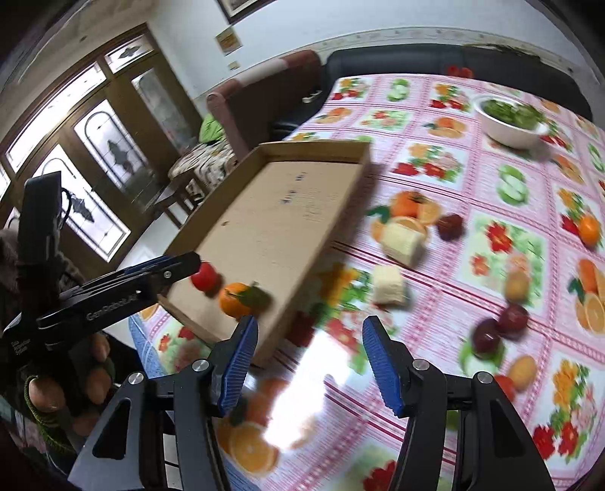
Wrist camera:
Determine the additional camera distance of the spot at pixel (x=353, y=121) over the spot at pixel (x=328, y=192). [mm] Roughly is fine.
roughly 112 mm
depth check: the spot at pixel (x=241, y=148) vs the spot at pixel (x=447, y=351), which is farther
the spot at pixel (x=241, y=148)
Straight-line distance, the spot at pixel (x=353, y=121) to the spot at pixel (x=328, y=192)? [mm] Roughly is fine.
roughly 232 mm
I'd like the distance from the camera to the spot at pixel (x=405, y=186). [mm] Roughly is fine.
roughly 262 mm
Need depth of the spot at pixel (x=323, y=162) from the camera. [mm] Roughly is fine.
roughly 340 mm
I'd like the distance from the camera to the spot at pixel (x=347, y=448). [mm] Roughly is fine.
roughly 126 mm
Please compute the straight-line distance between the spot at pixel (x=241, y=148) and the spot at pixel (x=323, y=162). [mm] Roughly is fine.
roughly 1198 mm
